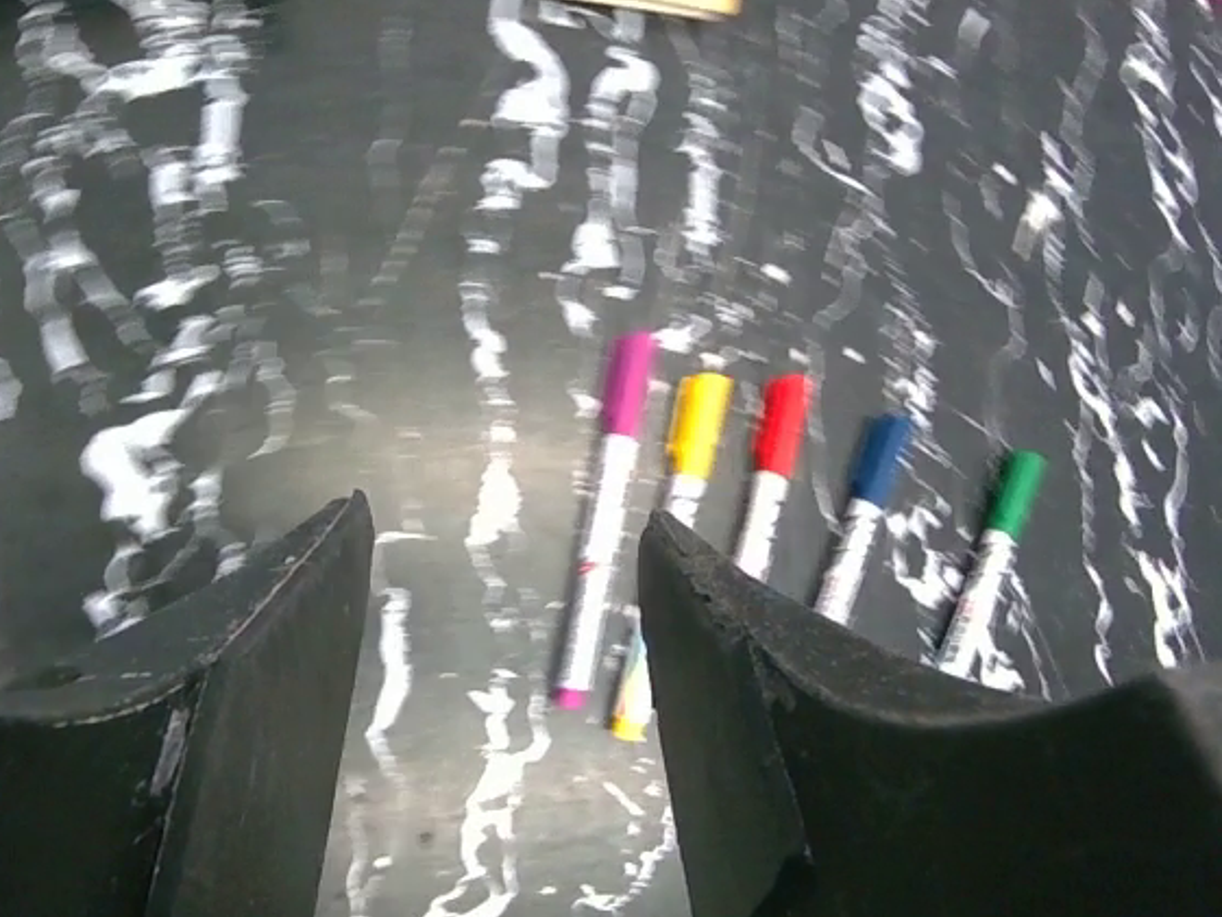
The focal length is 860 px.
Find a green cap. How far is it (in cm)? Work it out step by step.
Location: (1020, 475)
Endpoints: (1002, 529), (1029, 451)
Size in pixels = sqrt((1029 - 1002)**2 + (529 - 451)**2) = 83 px
Physical size ~ 3.6 cm
Distance = focal length * physical size / size in pixels = 860 * 3.6 / 83 = 37.3 cm
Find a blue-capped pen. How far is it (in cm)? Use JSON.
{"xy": [876, 469], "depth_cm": 34.8}
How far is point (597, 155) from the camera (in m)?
0.34
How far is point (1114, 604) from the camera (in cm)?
38.1
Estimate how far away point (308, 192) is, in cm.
31.1
